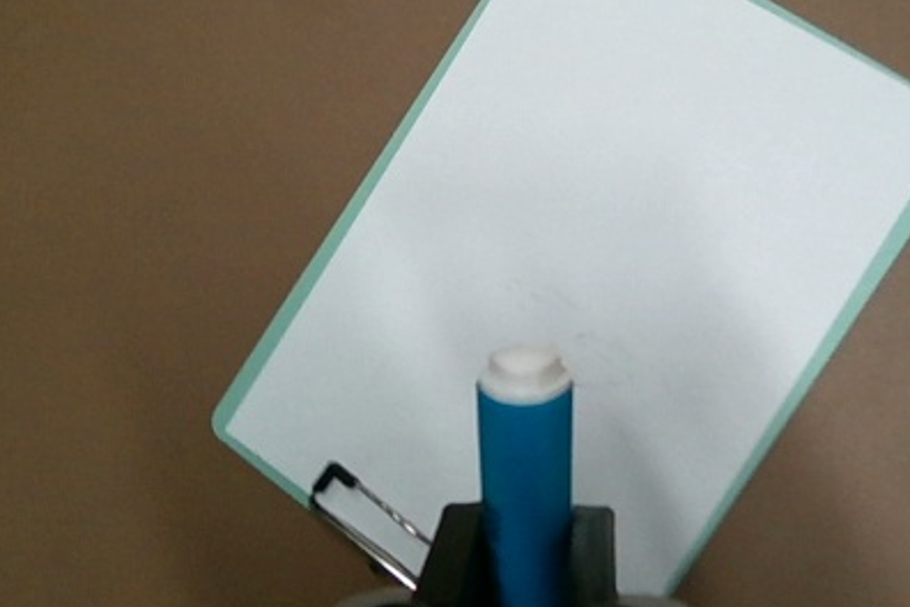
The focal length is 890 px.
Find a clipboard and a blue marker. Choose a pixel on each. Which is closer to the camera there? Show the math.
Clipboard: pixel (649, 178), depth ≈ 39.8 cm
Blue marker: pixel (527, 380), depth ≈ 14.6 cm
Depths: 14.6 < 39.8
Closer to the camera: blue marker
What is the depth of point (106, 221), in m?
0.45
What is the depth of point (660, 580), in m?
0.38
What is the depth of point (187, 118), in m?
0.45
